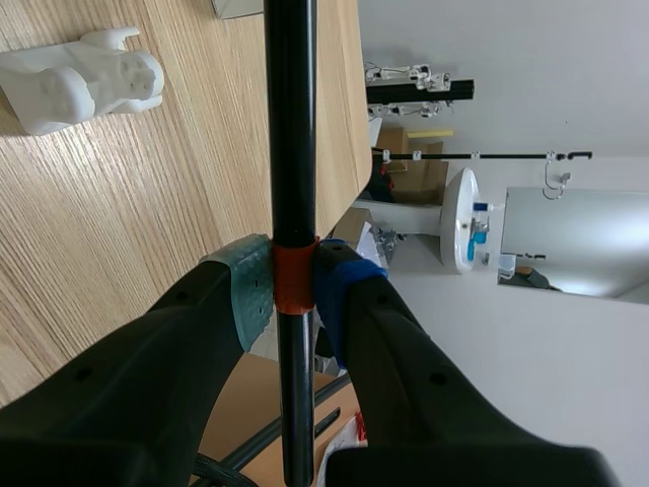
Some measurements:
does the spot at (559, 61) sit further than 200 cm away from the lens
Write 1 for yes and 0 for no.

0

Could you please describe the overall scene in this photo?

A black two-fingered gripper is holding a dark pole with a band of tape around it, in front of a wooden surface with a pale figurine-like object on it. In the background there is a room with plain walls, a washbasin, a mirror and some cardboard boxes.

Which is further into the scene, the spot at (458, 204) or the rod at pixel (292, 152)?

spot at (458, 204)

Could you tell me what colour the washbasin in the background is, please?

White

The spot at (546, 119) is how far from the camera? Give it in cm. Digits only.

195

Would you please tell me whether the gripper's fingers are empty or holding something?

Holding something

